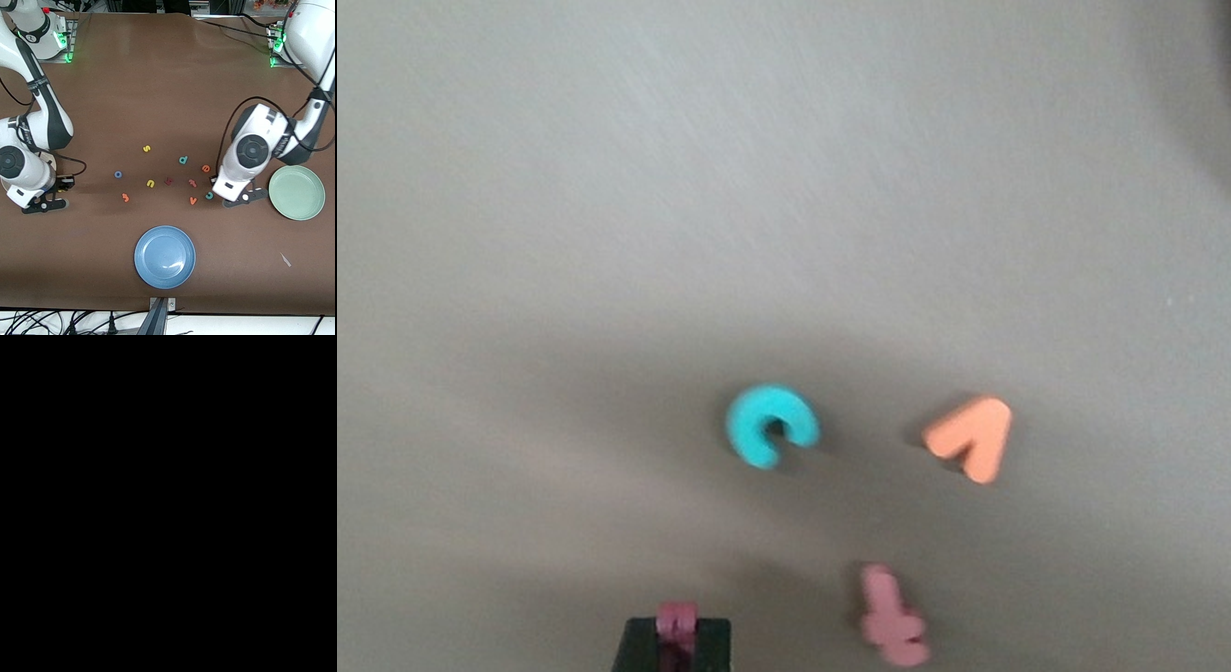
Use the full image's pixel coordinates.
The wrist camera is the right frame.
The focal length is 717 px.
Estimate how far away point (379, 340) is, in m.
0.223
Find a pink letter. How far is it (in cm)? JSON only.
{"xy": [890, 616], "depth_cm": 22.4}
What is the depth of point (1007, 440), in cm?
21.9
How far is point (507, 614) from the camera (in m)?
0.238
